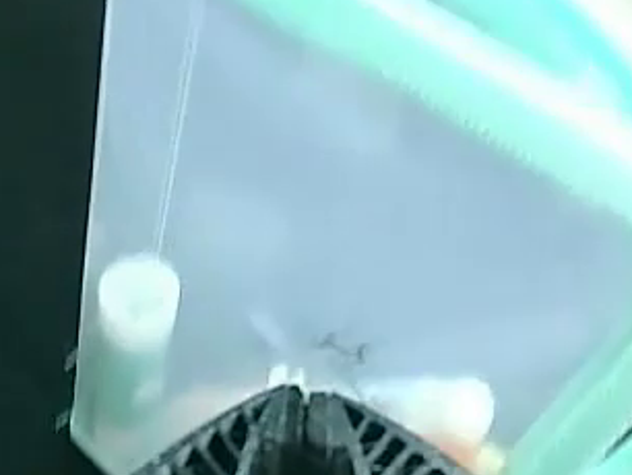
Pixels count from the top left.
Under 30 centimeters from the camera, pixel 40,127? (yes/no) No.
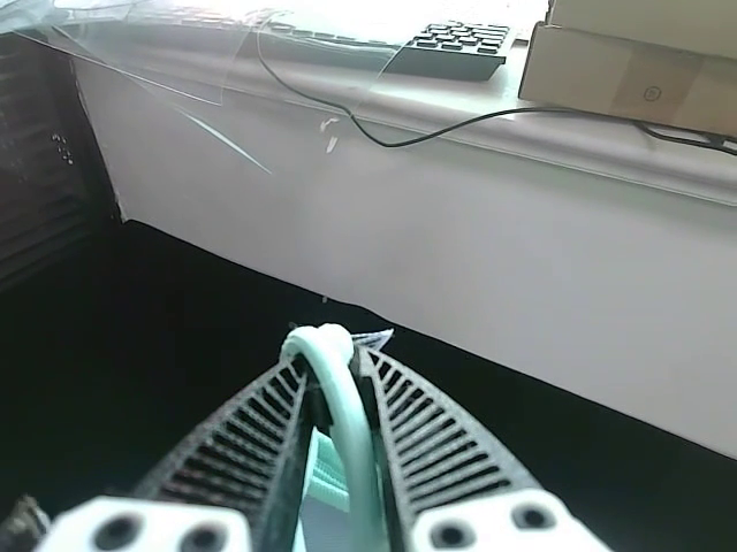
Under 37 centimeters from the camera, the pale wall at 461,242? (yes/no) No.
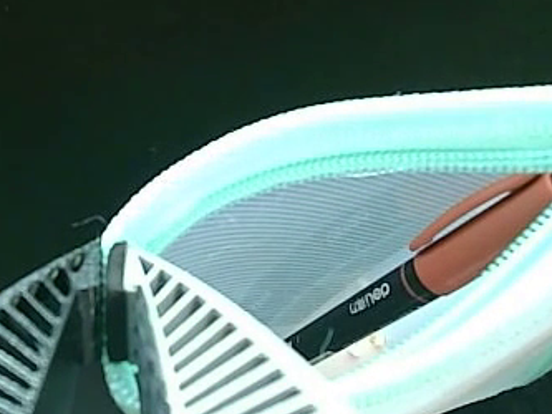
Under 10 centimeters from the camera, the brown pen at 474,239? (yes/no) No.
